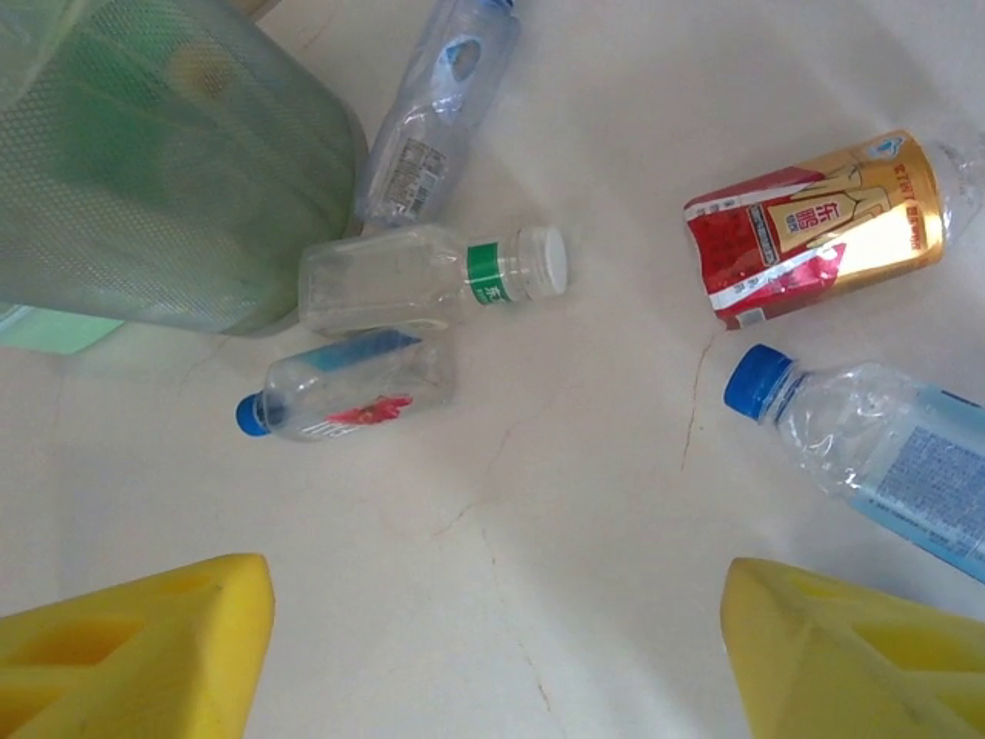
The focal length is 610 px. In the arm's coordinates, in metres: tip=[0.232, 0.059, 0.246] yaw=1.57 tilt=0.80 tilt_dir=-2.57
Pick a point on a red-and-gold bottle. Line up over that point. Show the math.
Red-and-gold bottle: pixel (816, 224)
Where the gripper would land: (725, 515)
Offset right in the picture ≈ 0.050 m
Offset up in the picture ≈ 0.118 m
Picture right, in the arm's axes = (cos(yaw), sin(yaw)) = (cos(1.57), sin(1.57)) = (0.001, 1.000)
Picture up, in the arm's axes = (-sin(yaw), cos(yaw)) = (-1.000, 0.001)
Move = offset right * picture right + offset up * picture up = 0.050 * (0.001, 1.000) + 0.118 * (-1.000, 0.001) = (-0.118, 0.050) m
New position = tip + move = (0.232, 0.059) + (-0.118, 0.050) = (0.114, 0.109) m
Length of the move = sqrt((-0.118)^2 + 0.050^2) = 0.128 m
Lined up before moving (within 0.02 m)? 0.128 >= 0.02, so no
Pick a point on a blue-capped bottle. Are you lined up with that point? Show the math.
Blue-capped bottle: pixel (347, 390)
Where the gripper would land: (725, 515)
Offset right in the picture ≈ -0.201 m
Offset up in the picture ≈ 0.068 m
Picture right, in the arm's axes = (cos(yaw), sin(yaw)) = (cos(1.57), sin(1.57)) = (0.001, 1.000)
Picture up, in the arm's axes = (-sin(yaw), cos(yaw)) = (-1.000, 0.001)
Move = offset right * picture right + offset up * picture up = -0.201 * (0.001, 1.000) + 0.068 * (-1.000, 0.001) = (-0.068, -0.201) m
New position = tip + move = (0.232, 0.059) + (-0.068, -0.201) = (0.164, -0.142) m
Length of the move = sqrt((-0.068)^2 + (-0.201)^2) = 0.212 m
Lined up (within 0.02 m)? 0.212 >= 0.02, so no
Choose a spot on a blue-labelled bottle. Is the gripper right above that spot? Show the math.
Blue-labelled bottle: pixel (878, 447)
Where the gripper would land: (725, 515)
Offset right in the picture ≈ 0.063 m
Offset up in the picture ≈ 0.030 m
Picture right, in the arm's axes = (cos(yaw), sin(yaw)) = (cos(1.57), sin(1.57)) = (0.001, 1.000)
Picture up, in the arm's axes = (-sin(yaw), cos(yaw)) = (-1.000, 0.001)
Move = offset right * picture right + offset up * picture up = 0.063 * (0.001, 1.000) + 0.030 * (-1.000, 0.001) = (-0.030, 0.063) m
New position = tip + move = (0.232, 0.059) + (-0.030, 0.063) = (0.202, 0.122) m
Length of the move = sqrt((-0.030)^2 + 0.063^2) = 0.070 m
Lined up (within 0.02 m)? 0.070 >= 0.02, so no
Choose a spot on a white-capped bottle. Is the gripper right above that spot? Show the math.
White-capped bottle: pixel (433, 277)
Where the gripper would land: (725, 515)
Offset right in the picture ≈ -0.142 m
Offset up in the picture ≈ 0.128 m
Picture right, in the arm's axes = (cos(yaw), sin(yaw)) = (cos(1.57), sin(1.57)) = (0.001, 1.000)
Picture up, in the arm's axes = (-sin(yaw), cos(yaw)) = (-1.000, 0.001)
Move = offset right * picture right + offset up * picture up = -0.142 * (0.001, 1.000) + 0.128 * (-1.000, 0.001) = (-0.128, -0.142) m
New position = tip + move = (0.232, 0.059) + (-0.128, -0.142) = (0.104, -0.083) m
Length of the move = sqrt((-0.128)^2 + (-0.142)^2) = 0.191 m
Lined up (within 0.02 m)? 0.191 >= 0.02, so no
